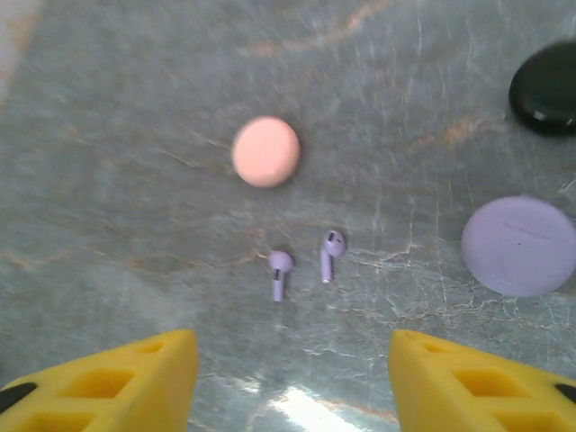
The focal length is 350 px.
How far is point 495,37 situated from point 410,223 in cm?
12.1

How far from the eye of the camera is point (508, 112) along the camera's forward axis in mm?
197

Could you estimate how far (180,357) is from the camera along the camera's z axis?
0.08 meters

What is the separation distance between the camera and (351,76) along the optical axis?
243mm

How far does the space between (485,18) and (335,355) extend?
22.4cm

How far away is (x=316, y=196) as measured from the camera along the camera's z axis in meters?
0.24

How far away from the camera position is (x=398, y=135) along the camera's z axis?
22.2cm

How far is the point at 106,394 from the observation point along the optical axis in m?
0.07

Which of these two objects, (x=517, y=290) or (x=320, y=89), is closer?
(x=517, y=290)

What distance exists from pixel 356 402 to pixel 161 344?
0.16 metres

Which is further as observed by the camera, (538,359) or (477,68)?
(477,68)

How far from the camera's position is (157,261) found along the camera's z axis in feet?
0.95

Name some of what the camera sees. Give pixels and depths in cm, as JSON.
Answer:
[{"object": "black disc", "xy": [544, 88], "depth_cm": 17.4}, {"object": "lilac disc", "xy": [518, 246], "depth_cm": 16.6}, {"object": "pink disc", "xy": [265, 151], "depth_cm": 23.9}]

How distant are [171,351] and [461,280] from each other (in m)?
0.17

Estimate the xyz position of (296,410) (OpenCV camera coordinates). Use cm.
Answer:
(0.3, 12.3, 21.8)

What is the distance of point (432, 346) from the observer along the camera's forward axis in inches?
3.12

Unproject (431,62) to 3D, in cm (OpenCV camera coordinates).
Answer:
(8.8, -9.5, 22.1)

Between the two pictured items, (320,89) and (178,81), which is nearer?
(320,89)
